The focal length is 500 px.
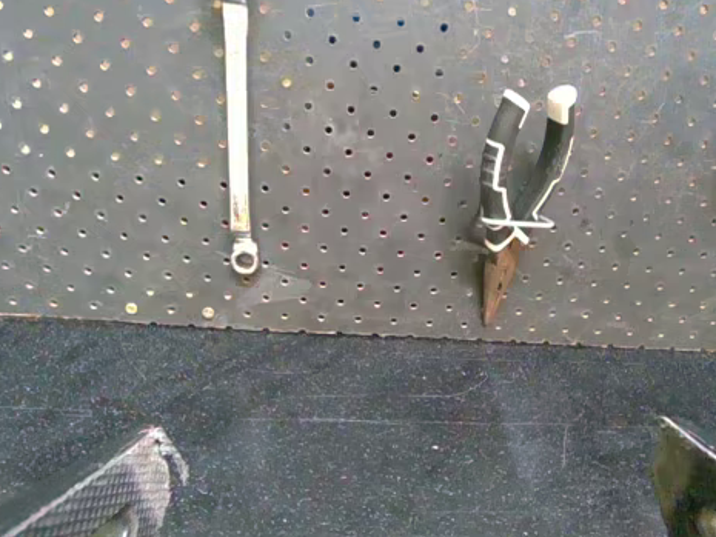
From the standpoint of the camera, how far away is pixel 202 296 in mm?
358

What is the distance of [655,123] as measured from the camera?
1.000ft

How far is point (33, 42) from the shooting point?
298 mm

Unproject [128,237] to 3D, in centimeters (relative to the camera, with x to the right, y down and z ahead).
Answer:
(-15.1, -2.0, 34.2)

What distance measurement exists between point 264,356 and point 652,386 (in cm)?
27.3

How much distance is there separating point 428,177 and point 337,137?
0.207ft

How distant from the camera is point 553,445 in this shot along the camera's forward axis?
290mm

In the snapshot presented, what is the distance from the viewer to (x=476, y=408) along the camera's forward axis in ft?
1.025

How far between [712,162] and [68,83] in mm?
407

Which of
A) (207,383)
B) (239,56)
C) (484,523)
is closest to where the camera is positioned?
(484,523)

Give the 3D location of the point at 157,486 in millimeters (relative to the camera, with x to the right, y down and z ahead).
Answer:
(-37, 40, 94)

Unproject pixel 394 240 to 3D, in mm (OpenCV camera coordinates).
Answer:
(26, -19, 340)

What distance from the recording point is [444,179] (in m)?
0.322

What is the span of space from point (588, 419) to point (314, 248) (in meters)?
0.211

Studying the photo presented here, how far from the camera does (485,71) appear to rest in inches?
11.68

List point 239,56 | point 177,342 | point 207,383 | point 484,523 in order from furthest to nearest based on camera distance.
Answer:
point 177,342 > point 207,383 > point 239,56 > point 484,523

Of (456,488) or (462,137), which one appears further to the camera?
(462,137)

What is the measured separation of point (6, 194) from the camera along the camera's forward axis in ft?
1.089

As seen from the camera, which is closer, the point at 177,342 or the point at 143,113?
the point at 143,113

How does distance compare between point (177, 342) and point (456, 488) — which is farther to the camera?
point (177, 342)

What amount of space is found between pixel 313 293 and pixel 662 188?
250mm

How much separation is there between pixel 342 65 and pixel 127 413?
23.9 centimetres

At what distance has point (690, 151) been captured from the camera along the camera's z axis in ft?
1.018
